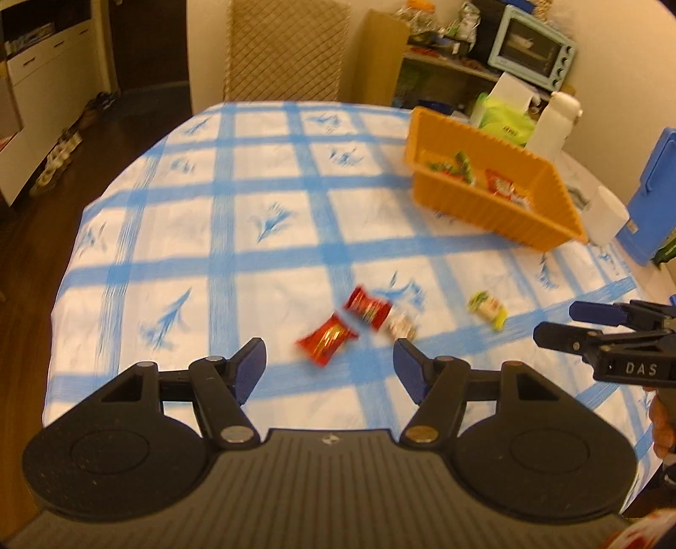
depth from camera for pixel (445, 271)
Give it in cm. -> 32.8
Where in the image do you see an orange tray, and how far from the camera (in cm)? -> (473, 203), 34.9 cm
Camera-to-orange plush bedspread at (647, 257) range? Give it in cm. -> no orange plush bedspread in view
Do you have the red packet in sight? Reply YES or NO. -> YES
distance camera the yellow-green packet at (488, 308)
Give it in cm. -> 29.1
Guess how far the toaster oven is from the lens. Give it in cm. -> 89.0
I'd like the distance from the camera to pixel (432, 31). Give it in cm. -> 89.6
